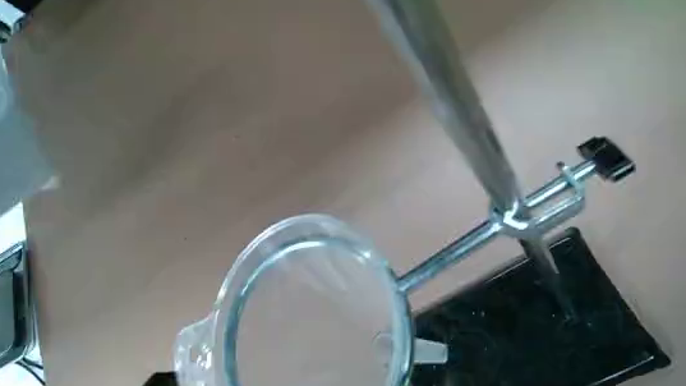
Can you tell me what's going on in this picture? A metal stand with a black base holds a ring with a clear, round, handled piece at it, all above a plain brown surface.
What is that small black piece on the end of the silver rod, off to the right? A knob
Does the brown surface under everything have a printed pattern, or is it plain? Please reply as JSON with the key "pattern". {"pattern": "plain"}
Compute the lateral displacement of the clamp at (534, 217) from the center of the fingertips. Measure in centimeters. 6.9 centimeters to the right
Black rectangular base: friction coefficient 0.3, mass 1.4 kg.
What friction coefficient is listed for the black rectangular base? 0.3
